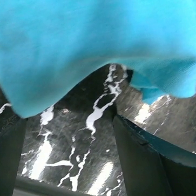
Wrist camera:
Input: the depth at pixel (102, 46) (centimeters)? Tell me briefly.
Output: From the viewpoint of this photo, pixel (102, 46) is 10.6cm away.
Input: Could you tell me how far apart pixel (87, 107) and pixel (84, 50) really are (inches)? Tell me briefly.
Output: Pixel (84, 50) lies at a distance from pixel (87, 107) of about 2.1in.
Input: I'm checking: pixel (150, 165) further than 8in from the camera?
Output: No.
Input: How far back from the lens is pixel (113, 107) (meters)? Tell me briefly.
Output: Relative to the camera, pixel (113, 107) sits at a depth of 0.152m.
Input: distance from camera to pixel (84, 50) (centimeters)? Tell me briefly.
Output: The range from the camera to pixel (84, 50) is 10.7cm.
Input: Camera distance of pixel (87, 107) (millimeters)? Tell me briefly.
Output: Pixel (87, 107) appears at a camera distance of 150mm.
